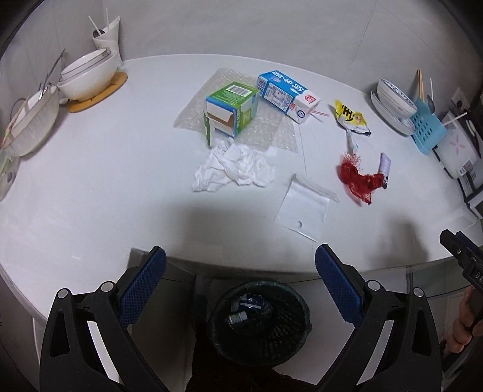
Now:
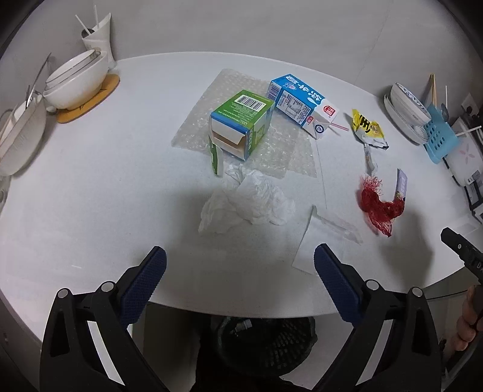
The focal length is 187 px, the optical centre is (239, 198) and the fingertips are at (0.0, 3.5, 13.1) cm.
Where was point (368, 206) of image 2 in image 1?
[347, 178]
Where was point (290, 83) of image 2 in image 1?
[276, 77]
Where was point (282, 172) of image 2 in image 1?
[266, 147]
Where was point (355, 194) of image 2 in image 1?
[335, 169]
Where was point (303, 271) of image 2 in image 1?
[284, 226]
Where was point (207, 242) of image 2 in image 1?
[199, 198]
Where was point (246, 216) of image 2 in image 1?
[232, 176]
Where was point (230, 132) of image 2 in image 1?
[221, 112]
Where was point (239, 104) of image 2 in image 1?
[230, 91]
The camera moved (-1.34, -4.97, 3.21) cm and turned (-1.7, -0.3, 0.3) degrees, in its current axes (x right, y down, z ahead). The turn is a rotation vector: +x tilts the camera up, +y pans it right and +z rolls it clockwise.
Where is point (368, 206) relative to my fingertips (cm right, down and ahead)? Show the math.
Same point in image 1: (347, 178)
Lens distortion: too large to triangulate
Depth ≈ 20.9 cm
Right of the camera ≈ 17.4 cm
Down from the camera ≈ 1.0 cm
From the fingertips = (right, down, depth) - fingertips = (17.4, 1.0, 20.9) - (0.0, 3.5, 13.1) = (17.4, -2.5, 7.8) cm
Between the fingers? no
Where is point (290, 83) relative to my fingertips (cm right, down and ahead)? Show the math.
Same point in image 1: (276, 77)
Lens distortion: too large to triangulate
Depth ≈ 24.3 cm
Right of the camera ≈ 8.0 cm
Down from the camera ≈ -18.0 cm
From the fingertips = (right, down, depth) - fingertips = (8.0, -18.0, 24.3) - (0.0, 3.5, 13.1) = (8.0, -21.5, 11.2) cm
Between the fingers? no
